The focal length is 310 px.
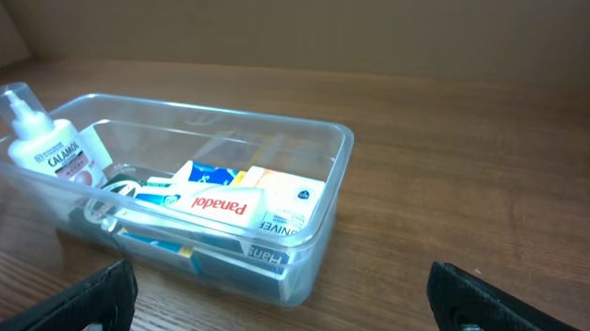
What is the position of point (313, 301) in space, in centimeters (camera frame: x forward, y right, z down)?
(24.6, 1.5, 10.9)

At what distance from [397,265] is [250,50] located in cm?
52.7

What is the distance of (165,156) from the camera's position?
1.226ft

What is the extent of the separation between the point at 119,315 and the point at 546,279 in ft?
1.003

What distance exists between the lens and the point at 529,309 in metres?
0.066

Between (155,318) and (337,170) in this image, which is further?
(155,318)

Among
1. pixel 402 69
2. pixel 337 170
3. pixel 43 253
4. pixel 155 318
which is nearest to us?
pixel 337 170

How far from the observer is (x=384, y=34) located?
1.766ft

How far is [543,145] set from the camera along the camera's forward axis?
1.268 feet

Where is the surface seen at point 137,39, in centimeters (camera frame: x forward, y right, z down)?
(70.6, -37.0, -29.8)

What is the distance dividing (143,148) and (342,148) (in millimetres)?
271

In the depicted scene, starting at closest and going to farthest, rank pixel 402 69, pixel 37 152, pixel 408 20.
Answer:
pixel 37 152, pixel 408 20, pixel 402 69

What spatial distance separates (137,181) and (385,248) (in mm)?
264

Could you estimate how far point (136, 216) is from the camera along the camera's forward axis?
0.822 ft

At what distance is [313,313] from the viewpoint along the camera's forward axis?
0.779ft

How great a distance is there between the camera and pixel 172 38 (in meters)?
0.674

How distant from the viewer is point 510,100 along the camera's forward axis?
48.1 centimetres

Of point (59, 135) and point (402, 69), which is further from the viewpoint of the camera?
point (402, 69)

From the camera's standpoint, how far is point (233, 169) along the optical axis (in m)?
0.339

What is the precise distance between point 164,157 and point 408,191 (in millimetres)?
293

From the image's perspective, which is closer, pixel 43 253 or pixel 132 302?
pixel 132 302

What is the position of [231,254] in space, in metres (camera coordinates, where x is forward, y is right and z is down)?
(0.230, -0.048, 0.067)

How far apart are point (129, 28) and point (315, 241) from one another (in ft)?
2.443
